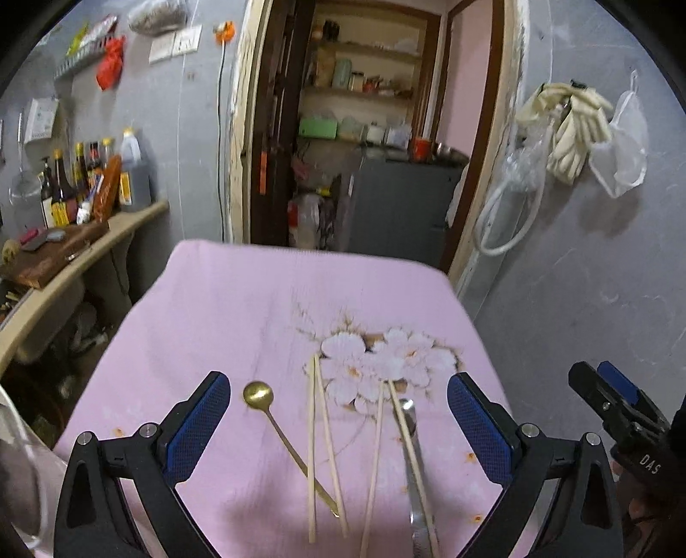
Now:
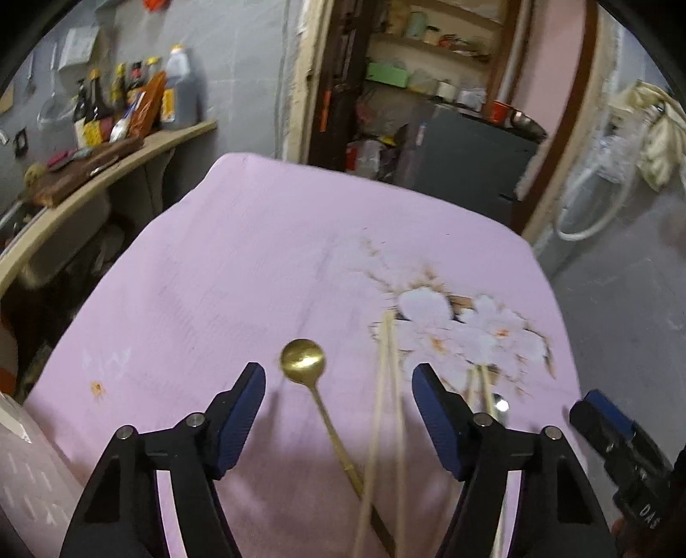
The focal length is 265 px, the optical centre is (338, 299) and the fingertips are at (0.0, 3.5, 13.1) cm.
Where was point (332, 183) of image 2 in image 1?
[268, 260]
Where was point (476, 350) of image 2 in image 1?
[387, 370]
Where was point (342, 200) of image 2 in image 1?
[277, 274]
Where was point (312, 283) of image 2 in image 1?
[259, 343]
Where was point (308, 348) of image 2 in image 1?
[260, 385]
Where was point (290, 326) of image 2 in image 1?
[247, 374]
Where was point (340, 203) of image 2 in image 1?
[275, 277]
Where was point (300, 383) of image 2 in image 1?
[257, 409]
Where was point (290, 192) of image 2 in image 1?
[237, 272]
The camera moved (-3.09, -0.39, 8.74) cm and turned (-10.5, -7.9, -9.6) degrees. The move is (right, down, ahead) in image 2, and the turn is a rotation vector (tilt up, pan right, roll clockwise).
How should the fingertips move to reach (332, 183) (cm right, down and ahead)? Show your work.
In image 1: (268, 260)
Lens distortion: too large to triangulate
Estimated depth ≈ 31.6 cm
Right of the camera ≈ -0.8 cm
Down from the camera ≈ -14.8 cm
From the fingertips = (right, down, depth) - fingertips = (-0.8, -14.8, 31.6) - (0.0, 3.5, 13.1) = (-0.8, -18.3, 18.5) cm
Between the fingers? no
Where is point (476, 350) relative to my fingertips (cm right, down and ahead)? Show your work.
In image 1: (387, 370)
Lens distortion: too large to triangulate
Estimated depth ≈ 19.2 cm
Right of the camera ≈ 11.2 cm
Down from the camera ≈ 4.1 cm
From the fingertips = (right, down, depth) - fingertips = (11.2, 4.1, 19.2) - (0.0, 3.5, 13.1) = (11.2, 0.6, 6.1) cm
Between the fingers? no
